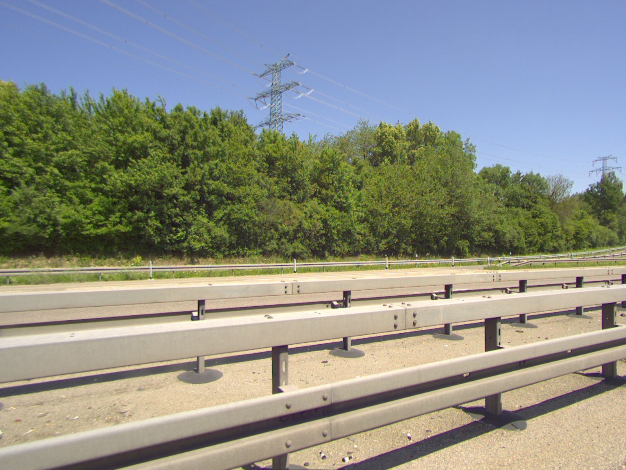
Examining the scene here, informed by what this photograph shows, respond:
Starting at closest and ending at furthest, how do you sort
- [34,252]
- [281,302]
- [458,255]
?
[281,302] → [34,252] → [458,255]

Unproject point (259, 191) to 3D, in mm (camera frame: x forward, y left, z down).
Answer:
(33824, 4717, -3629)

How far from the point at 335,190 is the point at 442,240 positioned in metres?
18.2

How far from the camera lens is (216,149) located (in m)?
31.7

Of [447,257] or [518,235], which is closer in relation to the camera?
[447,257]

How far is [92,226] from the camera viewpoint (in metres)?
25.1

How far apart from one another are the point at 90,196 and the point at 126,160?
4511 millimetres

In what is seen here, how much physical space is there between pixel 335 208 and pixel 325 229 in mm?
2449

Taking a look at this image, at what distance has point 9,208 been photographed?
2302 centimetres

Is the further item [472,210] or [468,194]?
[472,210]

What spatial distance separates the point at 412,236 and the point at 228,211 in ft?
79.7

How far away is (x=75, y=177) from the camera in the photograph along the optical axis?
85.0ft

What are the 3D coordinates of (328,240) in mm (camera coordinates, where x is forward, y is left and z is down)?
(37218, -1555, 534)

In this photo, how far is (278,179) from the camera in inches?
1456

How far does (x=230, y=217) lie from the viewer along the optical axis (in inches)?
1269

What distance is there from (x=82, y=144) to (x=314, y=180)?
21405mm

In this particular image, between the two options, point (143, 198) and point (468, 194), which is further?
point (468, 194)

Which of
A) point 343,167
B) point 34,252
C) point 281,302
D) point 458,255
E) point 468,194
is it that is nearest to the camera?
point 281,302

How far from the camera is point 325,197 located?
39266 millimetres

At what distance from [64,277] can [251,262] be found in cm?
1101

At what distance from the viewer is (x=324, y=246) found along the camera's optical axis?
123 feet

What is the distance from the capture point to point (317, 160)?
3961cm

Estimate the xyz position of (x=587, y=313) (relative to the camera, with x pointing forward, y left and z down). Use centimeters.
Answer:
(802, -578, 160)
